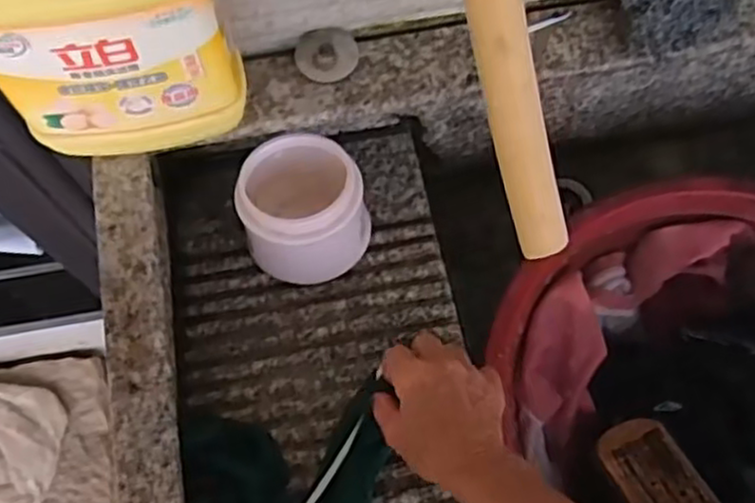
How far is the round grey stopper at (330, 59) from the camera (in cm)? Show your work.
Endpoints: (294, 56), (359, 56)
True span ≈ 4.9 cm
Apparent span = 359 - 294 = 65 px
Focal length ≈ 730 px
Depth = focal length * true span / apparent span = 730 * 4.9 / 65 = 55.0 cm
